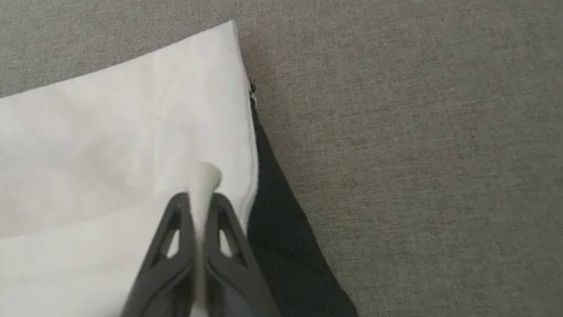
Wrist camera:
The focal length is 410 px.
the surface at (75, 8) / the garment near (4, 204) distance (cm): 17.9
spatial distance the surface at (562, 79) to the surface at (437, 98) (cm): 5.5
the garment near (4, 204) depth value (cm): 18.0
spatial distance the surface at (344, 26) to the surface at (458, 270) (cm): 13.7
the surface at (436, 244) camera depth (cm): 18.2
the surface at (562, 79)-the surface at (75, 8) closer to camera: surface at (562, 79)
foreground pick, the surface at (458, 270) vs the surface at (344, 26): surface at (458, 270)
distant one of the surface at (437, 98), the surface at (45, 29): surface at (45, 29)
